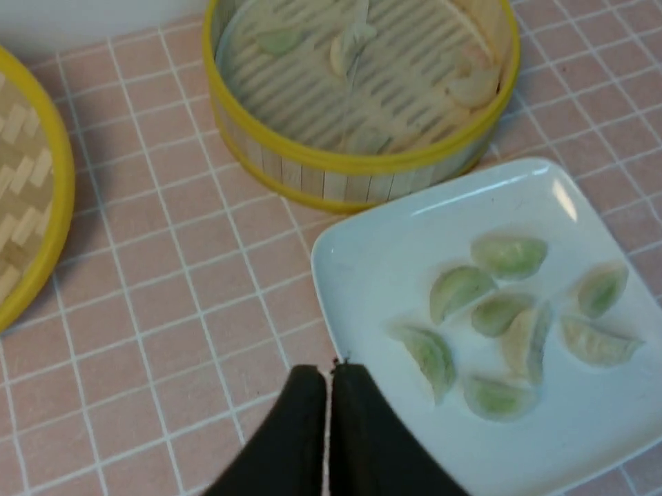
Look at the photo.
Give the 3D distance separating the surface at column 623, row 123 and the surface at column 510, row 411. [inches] Approximately 11.9 inches.
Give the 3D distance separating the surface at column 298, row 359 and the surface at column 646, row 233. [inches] Approximately 12.0 inches.
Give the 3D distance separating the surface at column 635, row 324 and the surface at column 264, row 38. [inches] Approximately 15.1 inches.
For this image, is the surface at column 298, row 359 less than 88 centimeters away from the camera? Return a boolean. True
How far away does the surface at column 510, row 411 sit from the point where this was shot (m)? It's roughly 0.433 meters from the lens.
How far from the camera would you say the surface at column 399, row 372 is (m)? About 0.455 meters from the camera.
